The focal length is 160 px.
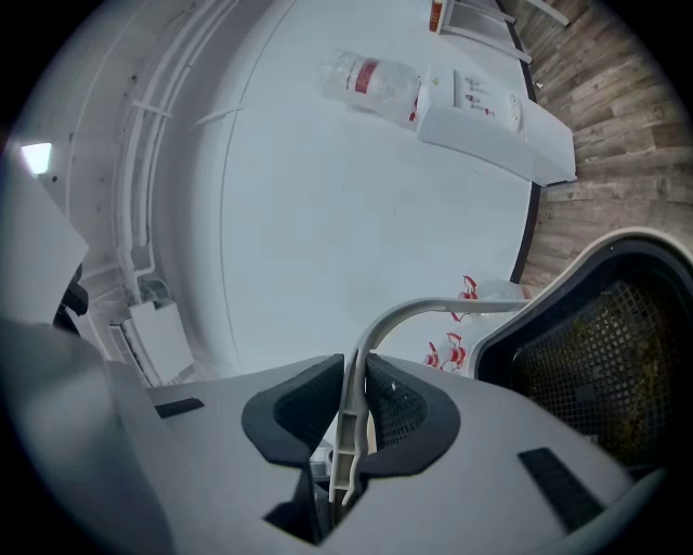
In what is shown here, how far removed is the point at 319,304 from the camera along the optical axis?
3.104 feet

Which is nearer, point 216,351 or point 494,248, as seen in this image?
point 494,248

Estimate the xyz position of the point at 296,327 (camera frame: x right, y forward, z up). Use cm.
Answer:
(-34.7, 101.7, -35.0)

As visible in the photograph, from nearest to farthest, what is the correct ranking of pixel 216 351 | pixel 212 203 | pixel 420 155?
pixel 420 155 < pixel 212 203 < pixel 216 351

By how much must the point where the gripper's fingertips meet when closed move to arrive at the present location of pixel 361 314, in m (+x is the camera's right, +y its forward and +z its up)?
(0.075, 0.805, -0.176)

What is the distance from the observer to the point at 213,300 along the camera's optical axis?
116.4cm

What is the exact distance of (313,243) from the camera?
2.881ft

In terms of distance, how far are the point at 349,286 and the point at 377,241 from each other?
286 millimetres

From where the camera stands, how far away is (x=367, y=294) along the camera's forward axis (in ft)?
2.88

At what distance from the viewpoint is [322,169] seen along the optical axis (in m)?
0.79

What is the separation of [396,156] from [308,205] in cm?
53.3

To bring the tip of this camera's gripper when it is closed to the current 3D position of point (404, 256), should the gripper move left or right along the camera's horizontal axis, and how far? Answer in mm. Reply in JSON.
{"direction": "right", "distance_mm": 288}

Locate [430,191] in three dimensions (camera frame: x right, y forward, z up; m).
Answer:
(0.406, 0.718, 0.417)

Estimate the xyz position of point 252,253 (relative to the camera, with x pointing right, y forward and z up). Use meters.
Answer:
(-0.624, 0.968, 0.139)

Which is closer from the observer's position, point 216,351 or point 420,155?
point 420,155

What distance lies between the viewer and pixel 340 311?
0.93 m

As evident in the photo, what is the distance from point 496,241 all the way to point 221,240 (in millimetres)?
1756

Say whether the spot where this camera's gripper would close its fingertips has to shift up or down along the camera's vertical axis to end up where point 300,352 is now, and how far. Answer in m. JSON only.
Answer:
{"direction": "down", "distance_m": 0.496}

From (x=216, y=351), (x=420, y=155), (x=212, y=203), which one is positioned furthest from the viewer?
(x=216, y=351)

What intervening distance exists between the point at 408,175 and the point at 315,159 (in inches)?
19.77

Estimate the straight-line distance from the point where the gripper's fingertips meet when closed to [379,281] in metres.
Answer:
0.77

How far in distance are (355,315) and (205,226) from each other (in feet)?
4.39

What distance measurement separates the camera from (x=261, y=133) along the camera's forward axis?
0.79 metres

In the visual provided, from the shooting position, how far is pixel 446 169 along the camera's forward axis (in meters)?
0.68

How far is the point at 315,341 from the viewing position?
3.321 feet

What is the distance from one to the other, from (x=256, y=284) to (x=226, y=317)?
51.3cm
